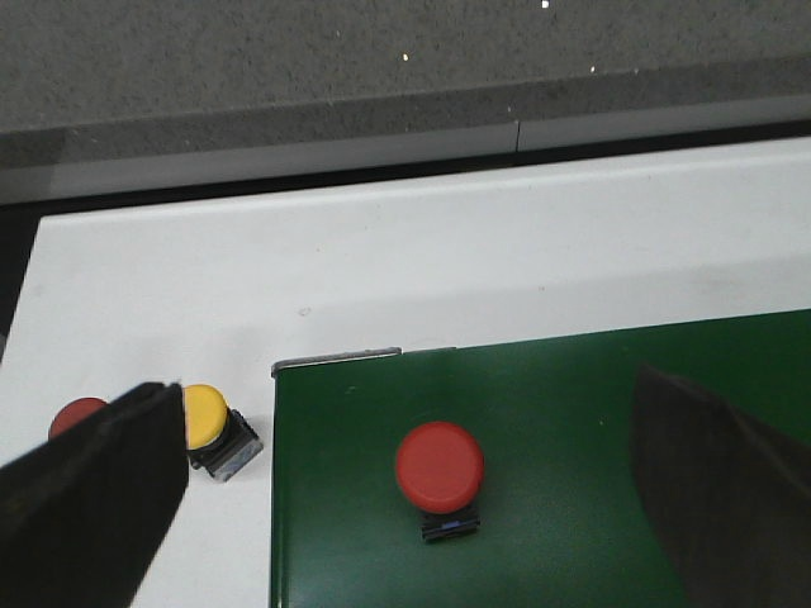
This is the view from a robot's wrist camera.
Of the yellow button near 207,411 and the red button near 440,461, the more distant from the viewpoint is the yellow button.
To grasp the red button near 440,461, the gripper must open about 4.1 centimetres.
